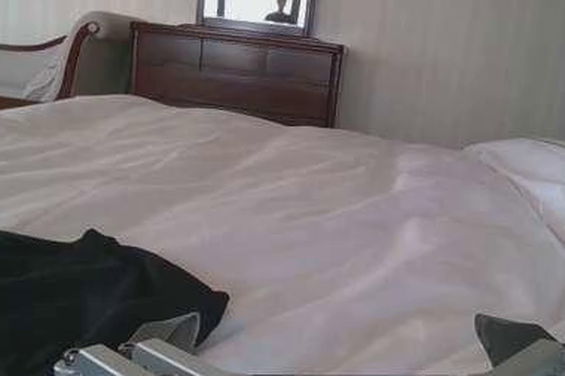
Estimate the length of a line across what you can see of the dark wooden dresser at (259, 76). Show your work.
True size ≈ 113.6 cm
Opposite edges: (133, 62), (338, 86)
Size in the image = sqrt((338 - 133)^2 + (86 - 62)^2) = 206 px
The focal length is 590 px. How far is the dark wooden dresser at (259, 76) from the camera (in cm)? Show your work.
Distance = focal length * true size / size in the image = 590 * 113.6 / 206 = 325.4 cm
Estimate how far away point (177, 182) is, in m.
0.84
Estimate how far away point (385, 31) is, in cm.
350.2
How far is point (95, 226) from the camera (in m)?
0.62
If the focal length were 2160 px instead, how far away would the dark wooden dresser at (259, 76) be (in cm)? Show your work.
Distance = focal length * true size / size in the image = 2160 * 113.6 / 206 = 1191.1 cm
